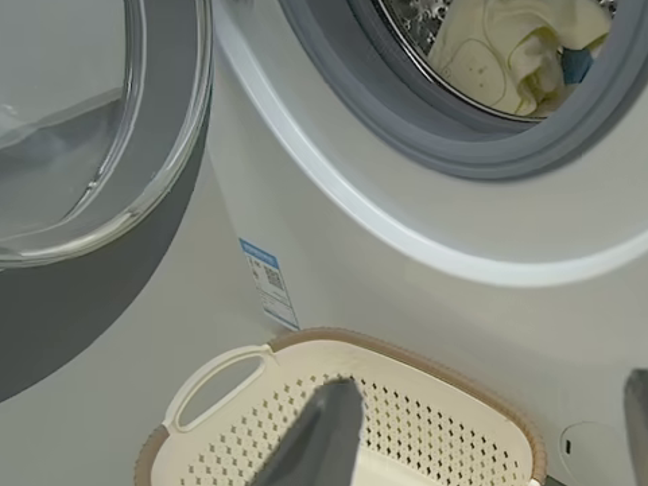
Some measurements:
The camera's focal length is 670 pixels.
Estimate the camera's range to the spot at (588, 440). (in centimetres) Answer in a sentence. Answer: The range from the camera to the spot at (588, 440) is 51.4 centimetres.
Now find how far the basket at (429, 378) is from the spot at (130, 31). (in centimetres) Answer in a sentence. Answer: Going straight from the spot at (130, 31) to the basket at (429, 378) covers 35.1 centimetres.
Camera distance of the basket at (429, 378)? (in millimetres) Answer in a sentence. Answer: From the viewpoint of this photo, the basket at (429, 378) is 576 millimetres away.
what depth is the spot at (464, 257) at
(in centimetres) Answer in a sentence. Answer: The distance between the lens and the spot at (464, 257) is 53.8 centimetres.
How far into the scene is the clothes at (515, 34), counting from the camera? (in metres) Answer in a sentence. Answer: The clothes at (515, 34) is at a depth of 0.578 metres.
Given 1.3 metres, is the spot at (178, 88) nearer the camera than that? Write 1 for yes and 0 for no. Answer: 1
